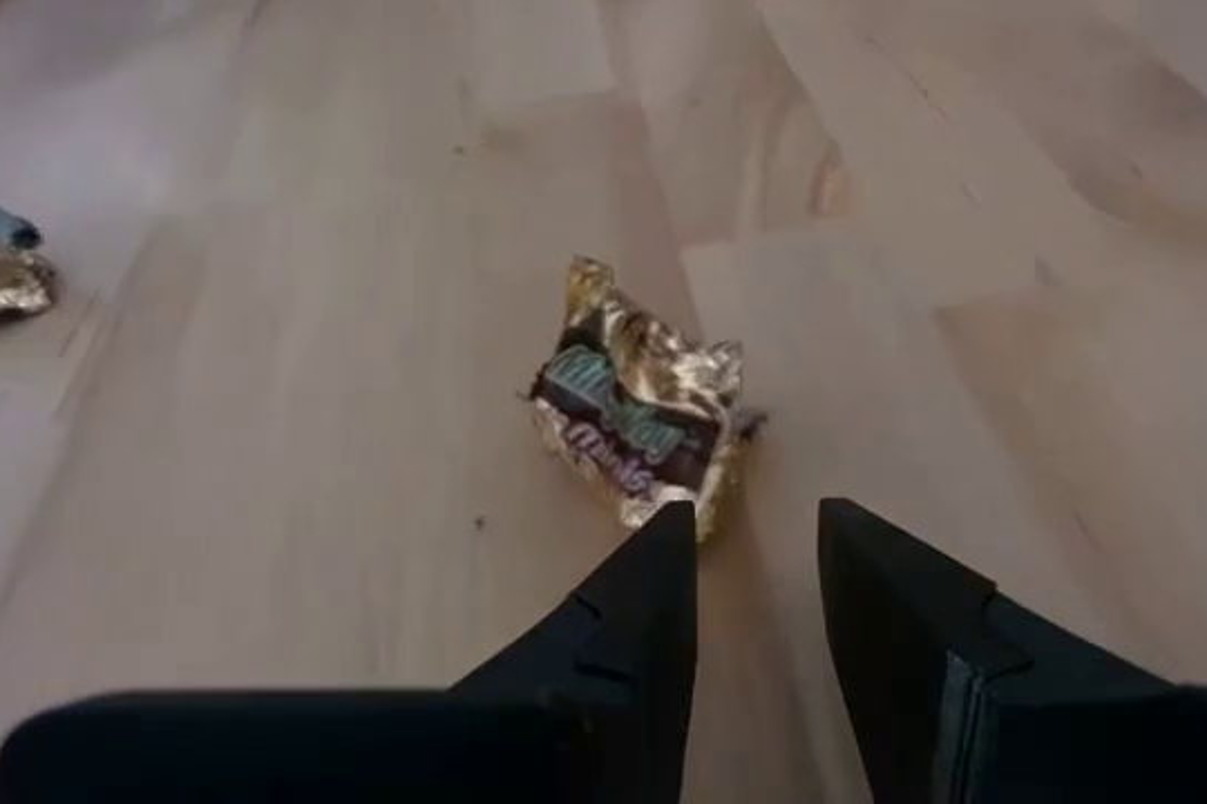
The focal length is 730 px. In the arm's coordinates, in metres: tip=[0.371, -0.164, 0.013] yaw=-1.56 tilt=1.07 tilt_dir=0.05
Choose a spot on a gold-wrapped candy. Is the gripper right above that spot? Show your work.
Gold-wrapped candy: at (644, 420)
Going straight down, the gripper lands at: (749, 569)
Error right in the image ≈ -0.017 m
Error up in the image ≈ 0.020 m
Image right, in the arm's axes = (cos(yaw), sin(yaw)) = (cos(-1.56), sin(-1.56)) = (0.011, -1.000)
Image up, in the arm's axes = (-sin(yaw), cos(yaw)) = (1.000, 0.011)
Move = error right * image right + error up * image up = -0.017 * (0.011, -1.000) + 0.020 * (1.000, 0.011) = (0.020, 0.017) m
New position = tip + move = (0.371, -0.164) + (0.020, 0.017) = (0.391, -0.147) m
Distance to move = sqrt(0.020^2 + 0.017^2) = 0.026 m
Lined up (within 0.02 m)? 0.026 >= 0.02, so no
